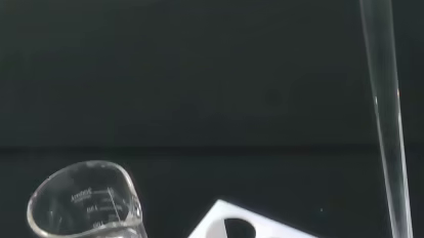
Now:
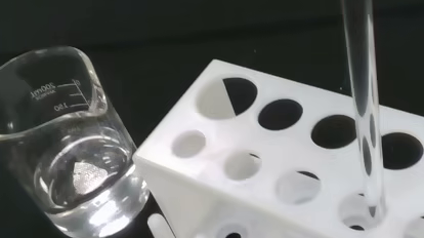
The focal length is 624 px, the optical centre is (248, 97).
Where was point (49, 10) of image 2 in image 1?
[68, 111]
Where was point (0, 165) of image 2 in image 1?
out of view
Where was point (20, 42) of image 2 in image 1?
[41, 138]
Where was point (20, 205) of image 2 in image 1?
out of view
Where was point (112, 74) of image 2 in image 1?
hidden
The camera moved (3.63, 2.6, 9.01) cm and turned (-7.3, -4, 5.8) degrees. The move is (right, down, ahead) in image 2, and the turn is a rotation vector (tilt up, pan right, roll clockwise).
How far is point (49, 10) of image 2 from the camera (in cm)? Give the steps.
In image 1: (68, 111)
Lens distortion: small
Without the rotation = (68, 111) rotated by (7.3, 4, -5.8) degrees = (112, 48)
Shift in x = 112 − 49 = 63 px
Pixels from centre = 112 − 248 = -136 px
Depth = (focal length × move right − pixels from centre × move ahead) ÷ shift = (624 × 3.63 − (-136) × 9.01) ÷ 63 = (2265.12 − (-1225.36)) ÷ 63 = 3490.48 ÷ 63 = 55.4 cm
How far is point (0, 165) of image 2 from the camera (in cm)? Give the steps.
In image 1: out of view, so can't triangulate
Depth ≈ 43.7 cm
